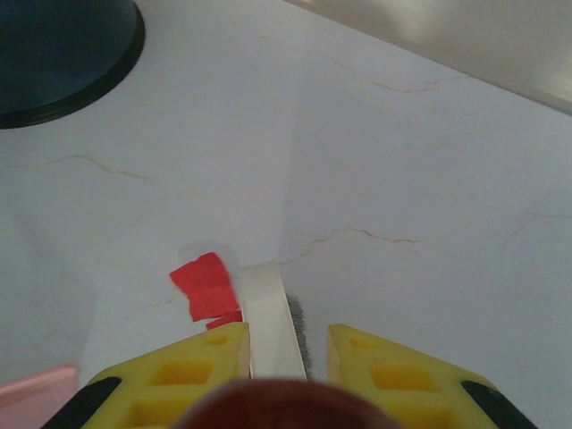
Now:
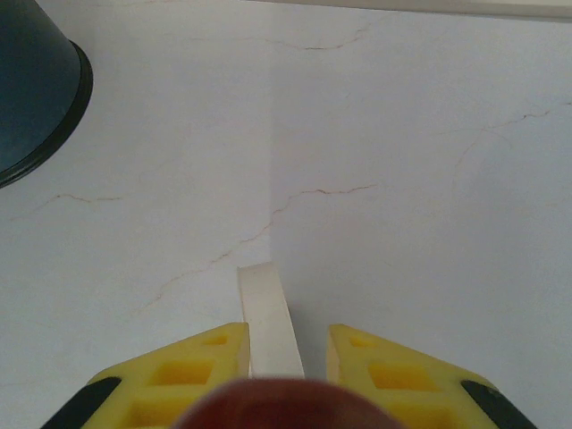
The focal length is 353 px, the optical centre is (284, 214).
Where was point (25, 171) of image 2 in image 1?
[46, 117]
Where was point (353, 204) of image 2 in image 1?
[396, 255]
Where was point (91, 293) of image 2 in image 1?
[90, 274]
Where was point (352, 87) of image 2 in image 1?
[414, 135]
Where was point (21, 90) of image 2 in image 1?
[75, 32]
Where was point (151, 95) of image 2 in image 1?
[205, 79]
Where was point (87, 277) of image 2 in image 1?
[89, 255]
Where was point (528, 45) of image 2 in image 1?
out of view
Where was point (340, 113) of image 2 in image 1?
[399, 157]
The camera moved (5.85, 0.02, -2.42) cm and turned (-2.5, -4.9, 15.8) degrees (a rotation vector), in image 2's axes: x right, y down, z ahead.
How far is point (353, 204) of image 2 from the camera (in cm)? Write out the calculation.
In image 1: (396, 255)
Lens distortion: small
Corrected for the turn = (396, 255) rotated by (2.5, 4.9, -15.8) degrees = (435, 204)
Parallax in x = 435 - 353 = 82 px
Pixels from centre = 435 - 284 = 151 px
Depth = (focal length * move right - pixels from centre * move ahead) / parallax = (353 * 5.85 - 151 * (-2.42)) / 82 = (2065.05 - (-365.42)) / 82 = 2430.47 / 82 = 29.6 cm
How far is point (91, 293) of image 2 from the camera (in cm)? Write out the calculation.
In image 1: (90, 274)
Lens distortion: small
Corrected for the turn = (90, 274) rotated by (2.5, 4.9, -15.8) degrees = (149, 300)
Parallax in x = 149 - 91 = 58 px
Pixels from centre = 149 - 284 = -135 px
Depth = (focal length * move right - pixels from centre * move ahead) / parallax = (353 * 5.85 - (-135) * (-2.42)) / 58 = (2065.05 - 326.7) / 58 = 1738.35 / 58 = 30.0 cm
